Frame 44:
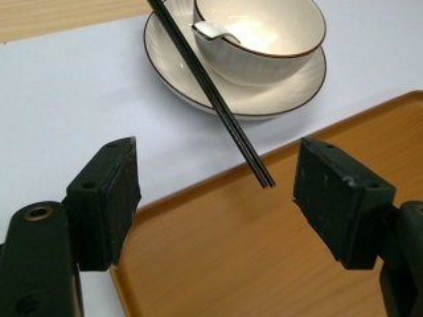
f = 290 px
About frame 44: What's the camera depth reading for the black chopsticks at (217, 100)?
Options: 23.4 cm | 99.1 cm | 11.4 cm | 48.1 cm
23.4 cm
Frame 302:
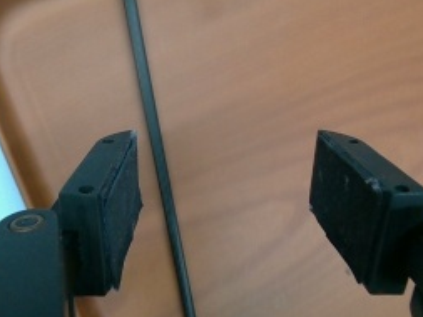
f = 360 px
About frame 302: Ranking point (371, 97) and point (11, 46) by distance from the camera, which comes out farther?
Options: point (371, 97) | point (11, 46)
point (371, 97)
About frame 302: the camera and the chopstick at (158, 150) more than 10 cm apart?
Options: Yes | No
Yes
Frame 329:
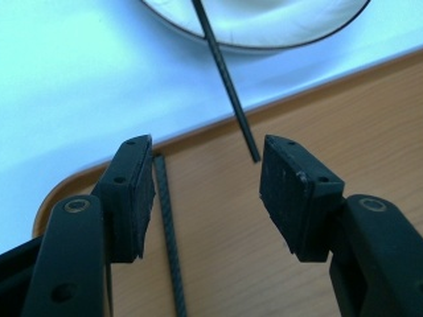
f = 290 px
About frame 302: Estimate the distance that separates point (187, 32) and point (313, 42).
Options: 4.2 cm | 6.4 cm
6.4 cm
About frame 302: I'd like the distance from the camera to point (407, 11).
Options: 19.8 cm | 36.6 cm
19.8 cm
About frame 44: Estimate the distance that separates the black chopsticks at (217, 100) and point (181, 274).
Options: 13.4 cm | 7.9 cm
13.4 cm
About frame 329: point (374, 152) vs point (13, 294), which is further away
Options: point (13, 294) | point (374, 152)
point (374, 152)
